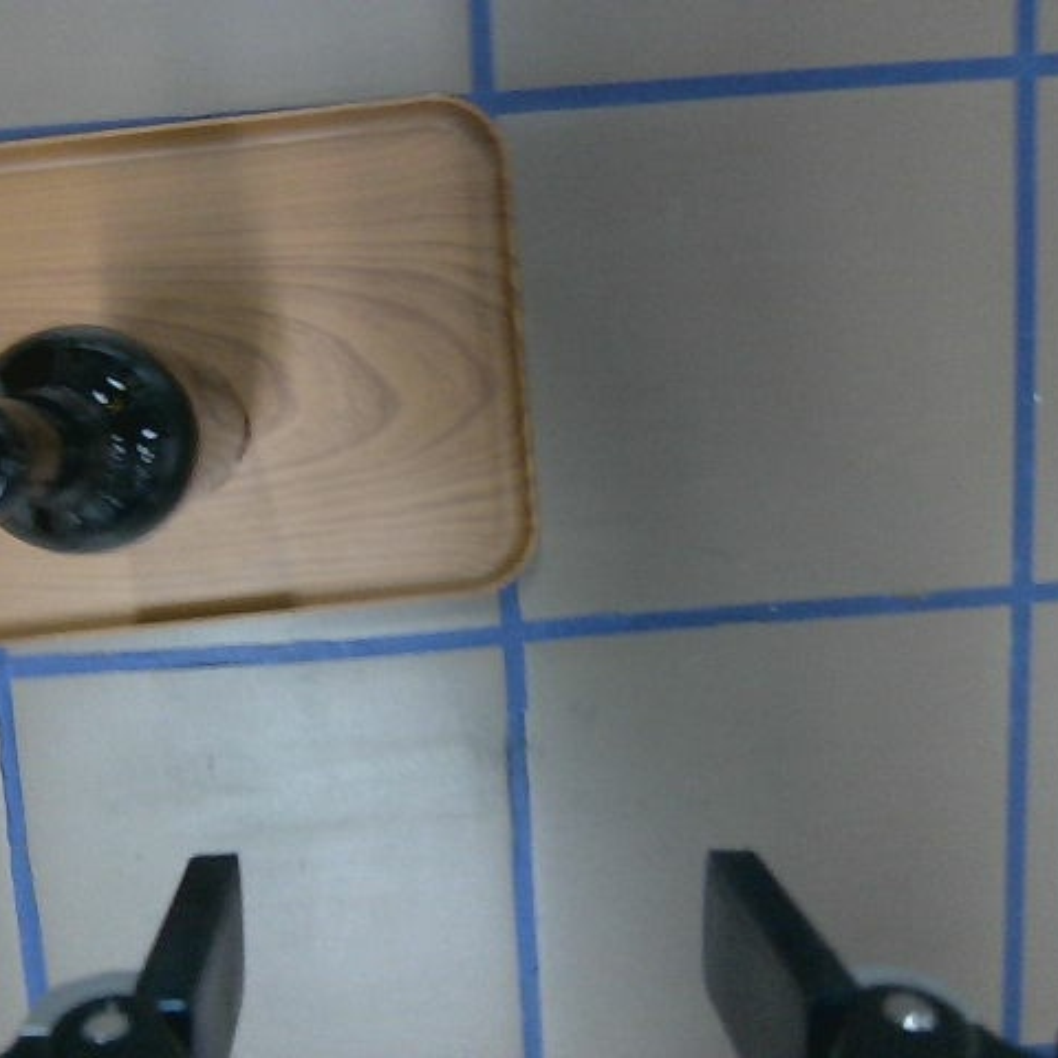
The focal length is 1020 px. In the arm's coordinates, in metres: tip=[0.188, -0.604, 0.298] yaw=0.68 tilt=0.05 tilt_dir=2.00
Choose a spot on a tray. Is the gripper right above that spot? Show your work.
Tray: at (318, 254)
Where the gripper would land: (415, 617)
Error right in the image ≈ -0.039 m
Error up in the image ≈ 0.159 m
Image right, in the arm's axes = (cos(yaw), sin(yaw)) = (cos(0.68), sin(0.68)) = (0.778, 0.629)
Image up, in the arm's axes = (-sin(yaw), cos(yaw)) = (-0.629, 0.778)
Move = error right * image right + error up * image up = -0.039 * (0.778, 0.629) + 0.159 * (-0.629, 0.778) = (-0.130, 0.099) m
Goal = tip + move = (0.188, -0.604) + (-0.130, 0.099) = (0.058, -0.505) m
Distance to move = sqrt((-0.130)^2 + 0.099^2) = 0.163 m
Lined up (within 0.02 m)? 0.163 >= 0.02, so no
